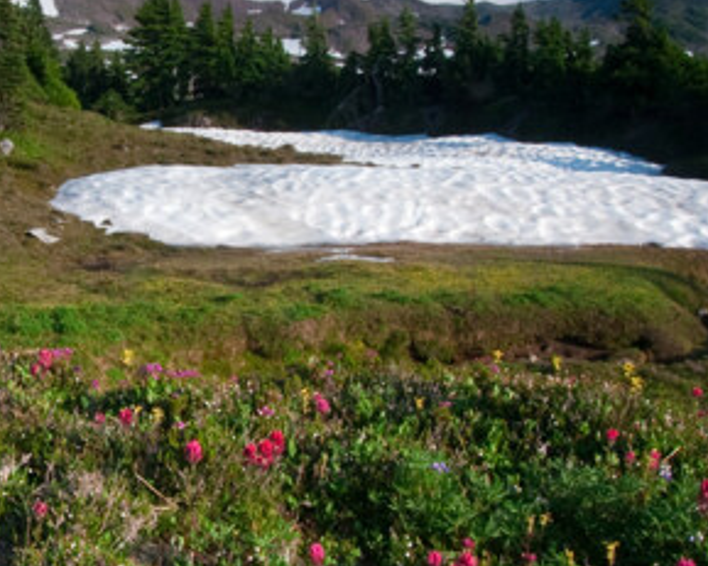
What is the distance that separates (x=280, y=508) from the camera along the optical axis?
4.67 meters

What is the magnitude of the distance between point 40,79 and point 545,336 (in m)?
71.3

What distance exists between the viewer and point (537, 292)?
66.0ft

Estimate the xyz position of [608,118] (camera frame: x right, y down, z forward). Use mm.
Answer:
(26925, -17349, 77842)

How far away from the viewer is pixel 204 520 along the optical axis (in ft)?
14.2

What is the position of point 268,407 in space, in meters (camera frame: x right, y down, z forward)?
(-0.66, 0.96, 5.98)

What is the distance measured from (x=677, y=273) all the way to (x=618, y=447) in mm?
21240

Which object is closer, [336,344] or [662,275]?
[336,344]

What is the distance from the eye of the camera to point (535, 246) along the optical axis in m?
31.0

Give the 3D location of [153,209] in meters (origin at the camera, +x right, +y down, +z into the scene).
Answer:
(-9.13, -3.41, 34.94)

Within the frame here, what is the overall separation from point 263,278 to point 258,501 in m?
18.3

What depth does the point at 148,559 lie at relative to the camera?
4134 mm

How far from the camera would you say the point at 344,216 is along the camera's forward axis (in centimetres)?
3419

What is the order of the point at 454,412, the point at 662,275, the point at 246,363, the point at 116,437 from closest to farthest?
the point at 116,437 → the point at 454,412 → the point at 246,363 → the point at 662,275

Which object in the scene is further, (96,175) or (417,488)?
(96,175)

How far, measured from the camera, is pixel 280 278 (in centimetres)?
2275

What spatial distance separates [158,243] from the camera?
31.5 m

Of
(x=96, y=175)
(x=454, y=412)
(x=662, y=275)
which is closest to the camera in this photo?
(x=454, y=412)

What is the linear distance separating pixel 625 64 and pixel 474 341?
65591 millimetres

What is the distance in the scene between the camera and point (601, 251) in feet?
94.5

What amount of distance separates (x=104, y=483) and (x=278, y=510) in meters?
1.04

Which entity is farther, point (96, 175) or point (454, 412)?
point (96, 175)

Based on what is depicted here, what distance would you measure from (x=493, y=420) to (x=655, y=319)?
14527 mm
